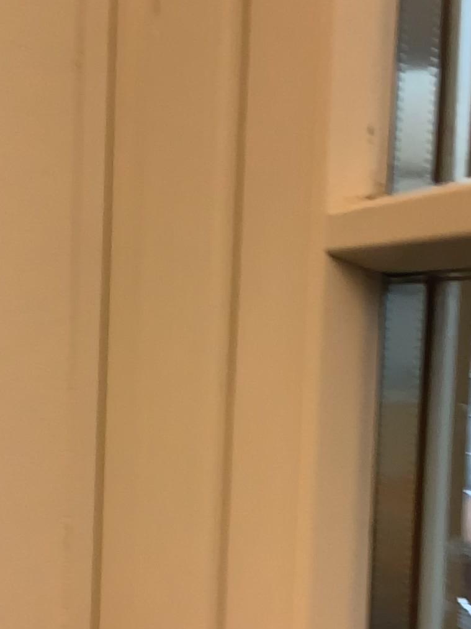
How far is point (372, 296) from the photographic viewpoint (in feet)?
1.33

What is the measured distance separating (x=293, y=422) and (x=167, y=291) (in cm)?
14

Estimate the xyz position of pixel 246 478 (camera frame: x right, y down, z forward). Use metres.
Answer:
(0.01, 0.08, 0.46)

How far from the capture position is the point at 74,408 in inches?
24.3

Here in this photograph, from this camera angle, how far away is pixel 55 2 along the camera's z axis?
0.62 m

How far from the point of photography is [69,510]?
2.02ft

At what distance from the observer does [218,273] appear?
1.61 ft

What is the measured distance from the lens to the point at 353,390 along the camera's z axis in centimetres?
41

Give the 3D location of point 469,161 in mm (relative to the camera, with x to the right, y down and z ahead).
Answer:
(113, -74, 488)

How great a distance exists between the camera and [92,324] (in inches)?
24.4

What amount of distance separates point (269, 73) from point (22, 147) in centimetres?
21

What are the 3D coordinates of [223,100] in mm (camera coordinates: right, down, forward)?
(-6, -104, 494)

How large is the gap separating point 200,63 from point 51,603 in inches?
13.3

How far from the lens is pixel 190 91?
52 cm

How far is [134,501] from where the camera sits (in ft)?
1.87
